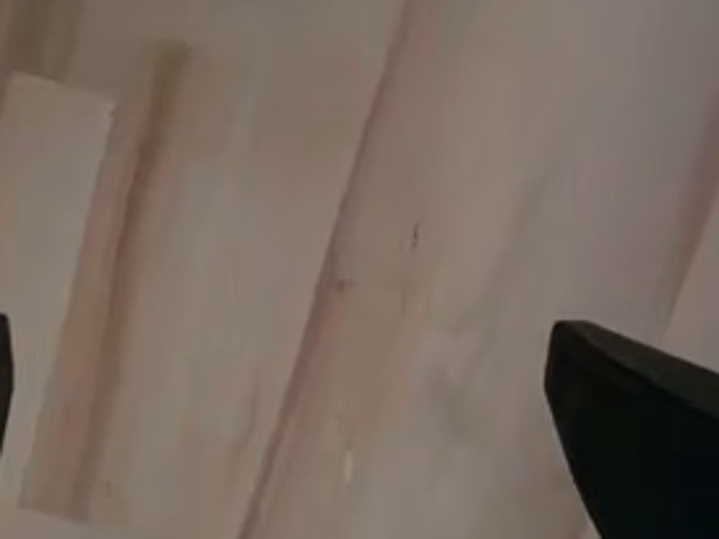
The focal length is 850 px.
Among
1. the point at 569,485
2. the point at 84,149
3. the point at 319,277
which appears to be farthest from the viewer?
the point at 569,485

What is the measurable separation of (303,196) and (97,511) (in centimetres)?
15.7

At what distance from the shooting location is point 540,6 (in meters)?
0.32

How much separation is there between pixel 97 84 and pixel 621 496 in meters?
0.25

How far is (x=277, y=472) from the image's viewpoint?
35.1cm

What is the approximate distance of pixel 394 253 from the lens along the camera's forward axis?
335 mm

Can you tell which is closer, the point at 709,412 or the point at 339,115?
the point at 709,412

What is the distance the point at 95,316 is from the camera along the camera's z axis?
0.32 metres

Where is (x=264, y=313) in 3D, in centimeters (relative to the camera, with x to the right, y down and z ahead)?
(-3.8, 1.7, 33.3)

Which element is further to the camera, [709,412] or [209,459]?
[209,459]

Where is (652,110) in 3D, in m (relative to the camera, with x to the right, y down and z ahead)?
(0.108, -0.060, 0.335)

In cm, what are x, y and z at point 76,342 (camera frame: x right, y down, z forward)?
(-11.2, 2.9, 32.4)

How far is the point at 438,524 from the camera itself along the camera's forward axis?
1.206 ft

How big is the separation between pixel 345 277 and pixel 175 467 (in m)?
0.10

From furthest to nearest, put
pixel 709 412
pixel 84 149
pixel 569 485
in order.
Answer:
pixel 569 485, pixel 84 149, pixel 709 412

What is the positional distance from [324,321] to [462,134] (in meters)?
0.09

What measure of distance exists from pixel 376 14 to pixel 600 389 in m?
0.23

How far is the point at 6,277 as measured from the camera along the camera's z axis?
12.35 inches

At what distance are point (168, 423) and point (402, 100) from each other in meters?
0.16

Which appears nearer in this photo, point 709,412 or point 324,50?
point 709,412

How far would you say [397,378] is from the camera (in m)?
0.35

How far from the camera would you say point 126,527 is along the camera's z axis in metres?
0.35

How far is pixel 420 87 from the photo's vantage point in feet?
1.05
